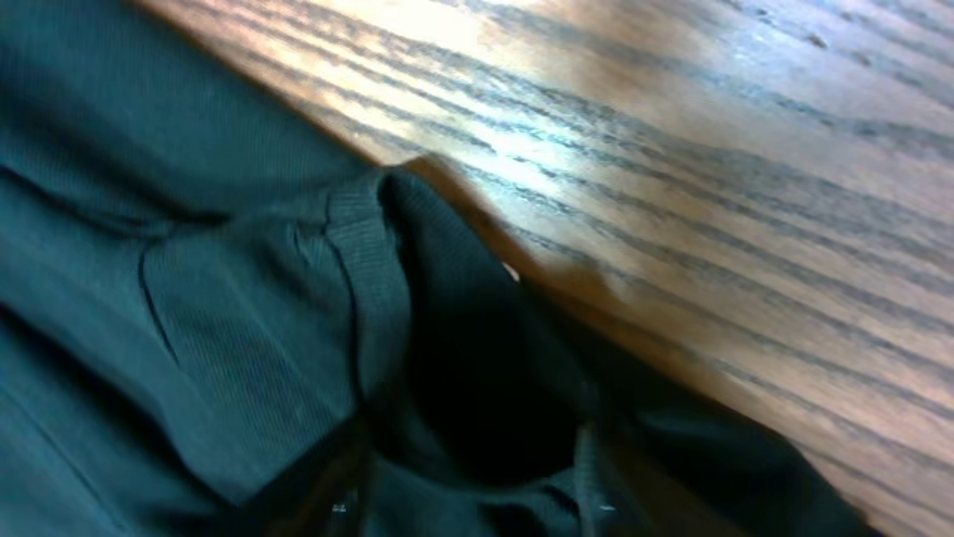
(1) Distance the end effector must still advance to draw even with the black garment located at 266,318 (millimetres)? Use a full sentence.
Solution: Projected onto the approach axis, the distance from the fingertips to the black garment located at 266,318 comes to 33mm.
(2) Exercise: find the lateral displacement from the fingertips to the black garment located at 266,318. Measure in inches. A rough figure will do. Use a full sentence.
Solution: Seen from the wrist camera, the black garment located at 266,318 is offset from the fingertips by 2in to the left.
